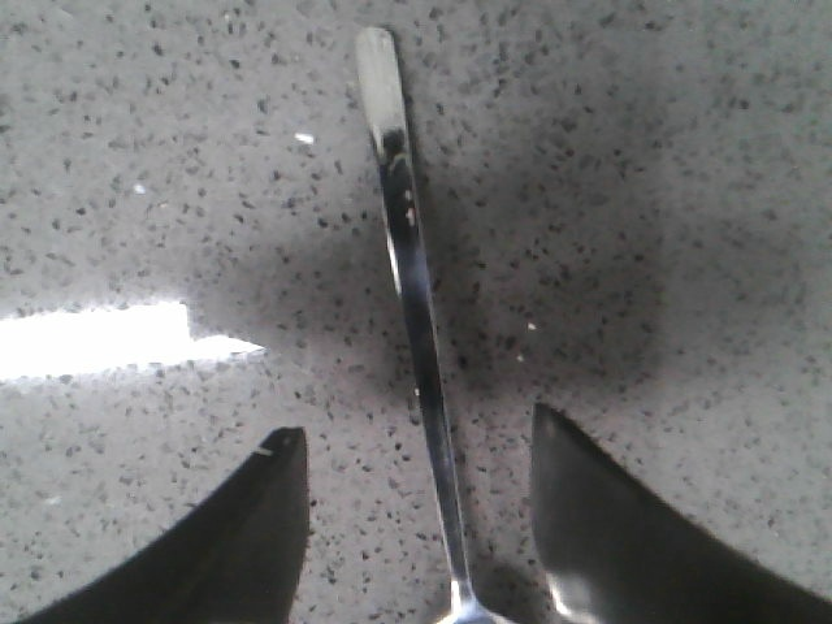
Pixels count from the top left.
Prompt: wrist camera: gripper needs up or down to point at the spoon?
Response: up

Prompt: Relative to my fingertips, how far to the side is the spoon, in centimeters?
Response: left: 1.0 cm

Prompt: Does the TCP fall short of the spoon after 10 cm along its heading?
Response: no

